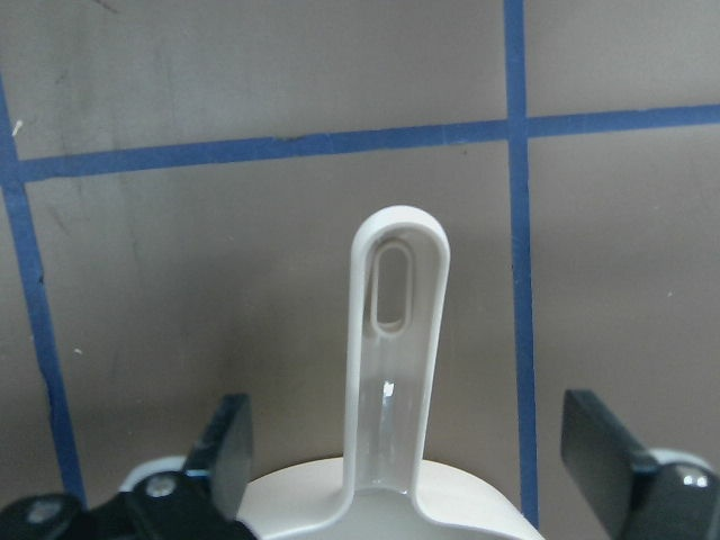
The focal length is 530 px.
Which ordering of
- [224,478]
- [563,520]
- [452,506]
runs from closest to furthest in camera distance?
[224,478] < [452,506] < [563,520]

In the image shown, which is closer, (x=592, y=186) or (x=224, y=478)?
(x=224, y=478)

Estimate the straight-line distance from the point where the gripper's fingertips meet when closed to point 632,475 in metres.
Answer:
0.07

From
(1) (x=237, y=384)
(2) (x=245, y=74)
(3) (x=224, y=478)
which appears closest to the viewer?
(3) (x=224, y=478)

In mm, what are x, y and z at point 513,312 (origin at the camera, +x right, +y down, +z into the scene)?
(75, 23, 274)

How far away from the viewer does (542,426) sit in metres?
0.29

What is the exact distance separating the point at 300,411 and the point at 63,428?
0.387 ft

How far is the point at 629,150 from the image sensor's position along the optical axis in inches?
10.47

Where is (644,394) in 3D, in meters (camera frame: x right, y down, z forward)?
(0.152, 0.069, 0.289)

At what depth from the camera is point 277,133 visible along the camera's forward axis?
248 mm

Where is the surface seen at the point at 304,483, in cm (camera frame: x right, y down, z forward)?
(-3.0, 10.1, 24.7)

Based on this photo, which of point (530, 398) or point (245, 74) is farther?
point (530, 398)

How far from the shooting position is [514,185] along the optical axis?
0.863 feet

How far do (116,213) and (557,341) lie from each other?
0.23 metres

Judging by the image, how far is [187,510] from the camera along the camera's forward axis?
0.09m

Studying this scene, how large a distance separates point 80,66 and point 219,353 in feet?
0.48

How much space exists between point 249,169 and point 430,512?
171mm

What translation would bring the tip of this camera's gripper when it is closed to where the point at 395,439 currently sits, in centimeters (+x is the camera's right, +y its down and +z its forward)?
(-0.1, 3.1, 5.6)

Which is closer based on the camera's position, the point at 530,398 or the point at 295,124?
the point at 295,124

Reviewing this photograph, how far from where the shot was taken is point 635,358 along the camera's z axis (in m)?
0.28

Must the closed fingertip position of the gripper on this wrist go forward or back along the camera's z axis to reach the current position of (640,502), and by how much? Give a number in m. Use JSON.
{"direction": "back", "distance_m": 0.079}

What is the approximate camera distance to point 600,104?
261mm

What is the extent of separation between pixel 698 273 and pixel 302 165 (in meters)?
0.22

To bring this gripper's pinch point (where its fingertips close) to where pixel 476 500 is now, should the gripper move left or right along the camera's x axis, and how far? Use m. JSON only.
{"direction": "right", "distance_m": 0.037}

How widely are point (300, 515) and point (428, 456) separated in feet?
0.30

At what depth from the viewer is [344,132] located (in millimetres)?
251

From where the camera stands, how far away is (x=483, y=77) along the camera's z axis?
253mm
